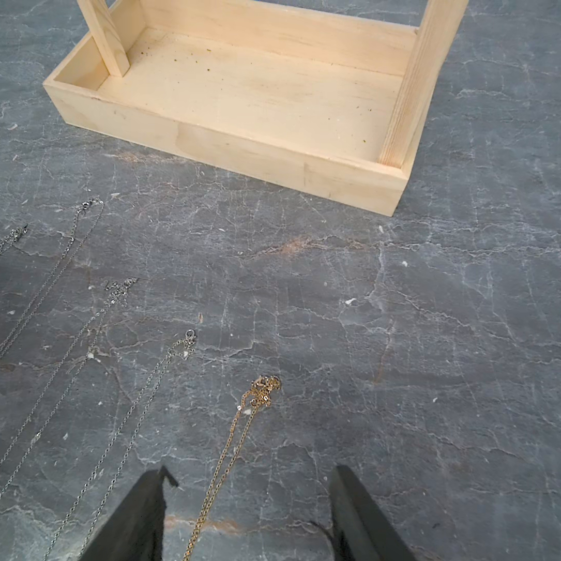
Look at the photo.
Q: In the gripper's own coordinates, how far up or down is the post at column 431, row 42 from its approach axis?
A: 11.9 centimetres up.
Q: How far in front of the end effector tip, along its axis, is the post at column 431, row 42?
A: About 15.2 centimetres.
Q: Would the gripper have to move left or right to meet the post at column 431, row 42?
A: Right.
